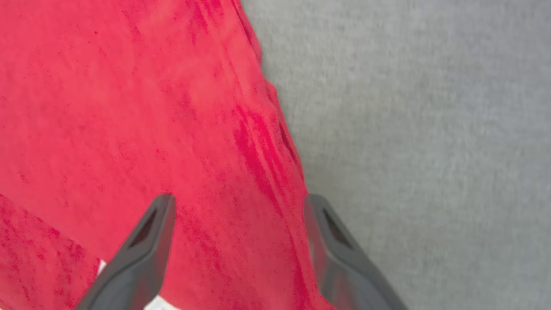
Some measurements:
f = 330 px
[request] Can you tell how far the spot at pixel (312, 84) is from the camera? Use cm. Leave out the unit.
[reply] 18.1
[request] Can you tell how far the spot at pixel (435, 216) is from the camera? Use cm. Leave out the unit.
[reply] 18.2
[request] Can you tell how far the spot at pixel (76, 142) is from the camera? Use cm. Leave out the unit.
[reply] 17.2
[request] Can you tell how far the spot at pixel (503, 98) is from the camera? Use cm. Leave out the unit.
[reply] 18.4
[request] Can you tell how far the spot at pixel (34, 303) is from the camera? Use cm. Leave out the unit.
[reply] 17.0
